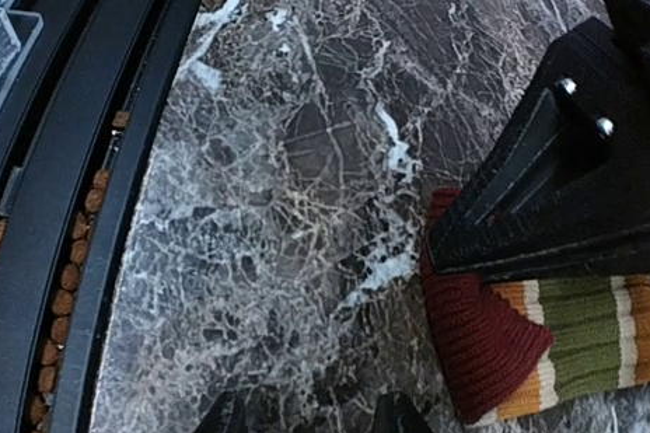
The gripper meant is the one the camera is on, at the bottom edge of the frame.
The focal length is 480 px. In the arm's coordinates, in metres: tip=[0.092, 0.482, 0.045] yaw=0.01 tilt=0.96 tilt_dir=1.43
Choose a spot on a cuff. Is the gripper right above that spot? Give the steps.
Cuff: at (481, 344)
Where the gripper would land: (289, 411)
Error right in the picture ≈ 0.053 m
Error up in the picture ≈ 0.016 m
Picture right, in the arm's axes = (cos(yaw), sin(yaw)) = (cos(0.01), sin(0.01)) = (1.000, 0.010)
Picture up, in the arm's axes = (-sin(yaw), cos(yaw)) = (-0.010, 1.000)
Move = error right · picture right + error up · picture up = 0.053 · (1.000, 0.010) + 0.016 · (-0.010, 1.000) = (0.053, 0.017) m
New position = tip + move = (0.092, 0.482) + (0.053, 0.017) = (0.145, 0.499) m
Length of the move = √(0.053² + 0.017²) = 0.056 m
Lined up (within 0.02 m)? 0.056 ≥ 0.02, so no
